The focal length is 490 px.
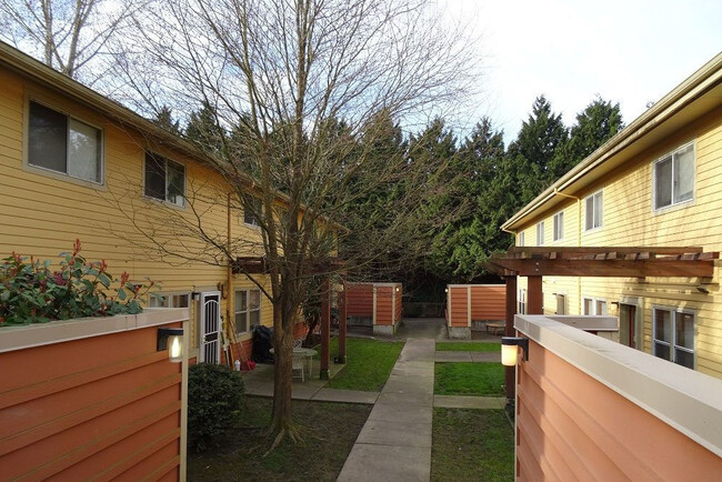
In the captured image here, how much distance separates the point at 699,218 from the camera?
263 inches

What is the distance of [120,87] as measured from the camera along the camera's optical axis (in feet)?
23.1

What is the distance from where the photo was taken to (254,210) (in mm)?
7105

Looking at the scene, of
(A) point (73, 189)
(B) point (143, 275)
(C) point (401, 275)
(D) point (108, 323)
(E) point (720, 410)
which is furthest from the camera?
(C) point (401, 275)

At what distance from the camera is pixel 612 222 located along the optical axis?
10047 mm

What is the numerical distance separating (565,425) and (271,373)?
10.2 meters

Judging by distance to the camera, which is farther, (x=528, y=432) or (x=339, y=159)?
(x=339, y=159)

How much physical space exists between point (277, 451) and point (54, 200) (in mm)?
4622

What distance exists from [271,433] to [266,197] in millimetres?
3513

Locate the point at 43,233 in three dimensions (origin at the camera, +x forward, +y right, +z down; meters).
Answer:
(6.51, -4.25, -0.10)

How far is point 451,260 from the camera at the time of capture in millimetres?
28359

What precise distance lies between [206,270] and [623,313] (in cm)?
871

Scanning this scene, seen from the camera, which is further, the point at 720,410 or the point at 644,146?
the point at 644,146

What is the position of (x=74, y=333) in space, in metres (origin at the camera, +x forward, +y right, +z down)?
(2.89, -1.70, 0.55)

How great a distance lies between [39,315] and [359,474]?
14.2 ft

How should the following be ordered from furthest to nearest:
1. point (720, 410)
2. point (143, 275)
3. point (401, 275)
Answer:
point (401, 275)
point (143, 275)
point (720, 410)

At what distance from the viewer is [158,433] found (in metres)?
3.79

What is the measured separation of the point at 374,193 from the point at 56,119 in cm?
544

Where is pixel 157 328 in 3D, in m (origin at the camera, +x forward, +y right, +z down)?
(3.81, -1.60, 0.68)

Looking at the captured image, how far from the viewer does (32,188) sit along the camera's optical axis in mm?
6277

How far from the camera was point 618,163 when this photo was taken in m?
9.40

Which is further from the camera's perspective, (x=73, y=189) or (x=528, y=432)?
(x=73, y=189)

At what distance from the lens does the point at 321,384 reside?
1082 cm
